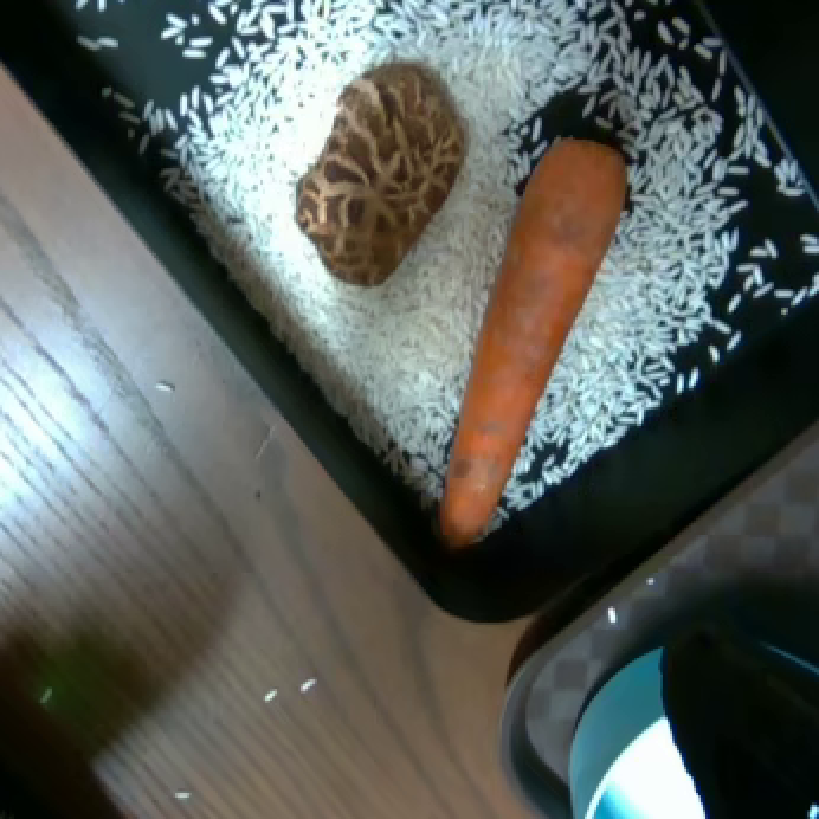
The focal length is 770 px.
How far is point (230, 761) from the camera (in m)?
0.290
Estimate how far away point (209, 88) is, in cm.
23.5
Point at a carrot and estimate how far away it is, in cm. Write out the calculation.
Location: (574, 192)
Edge pixels: (446, 542), (594, 146)
Span in pixels = sqrt((594 - 446)^2 + (542 - 146)^2) = 423 px
Real span: about 13.0 cm
Distance from the camera = focal length * real span / span in pixels = 770 * 13.0 / 423 = 23.7 cm
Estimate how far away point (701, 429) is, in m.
0.253
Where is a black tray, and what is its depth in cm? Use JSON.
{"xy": [569, 545], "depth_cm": 25.0}
